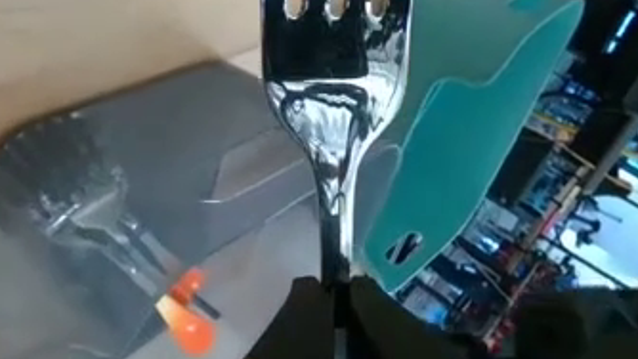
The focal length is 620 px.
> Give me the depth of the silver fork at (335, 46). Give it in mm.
Approximately 104 mm
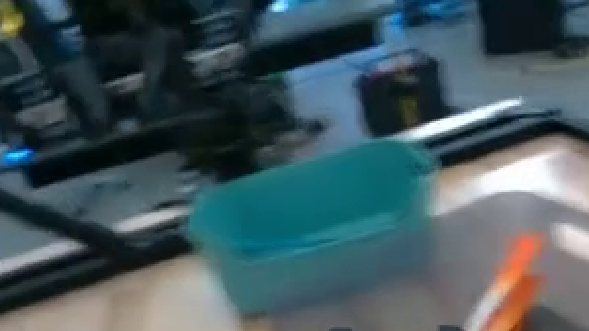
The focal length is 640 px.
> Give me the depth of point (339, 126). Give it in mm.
Approximately 3661 mm
